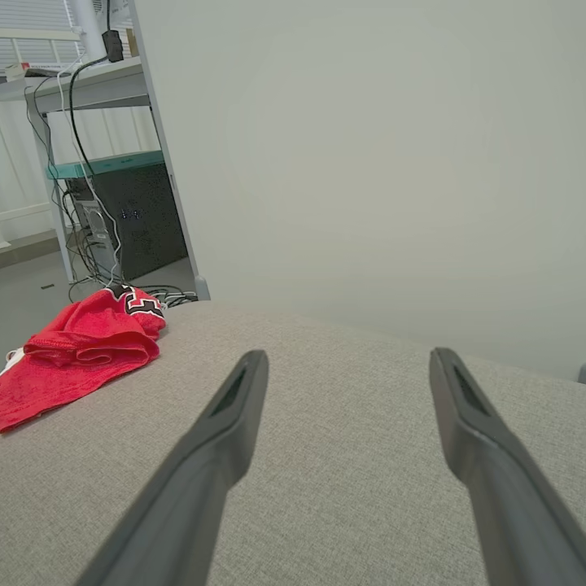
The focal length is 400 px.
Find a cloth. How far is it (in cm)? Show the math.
Position in the image: (95, 344)
Edges: (42, 329), (78, 398)
Span in pixels = √((78 − 42)² + (398 − 329)²) = 78 px
Actual span ≈ 8.0 cm
Depth = focal length × actual span / span in pixels = 400 × 8.0 / 78 = 41.0 cm
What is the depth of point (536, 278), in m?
0.64
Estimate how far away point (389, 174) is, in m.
0.70
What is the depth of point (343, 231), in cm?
80.3
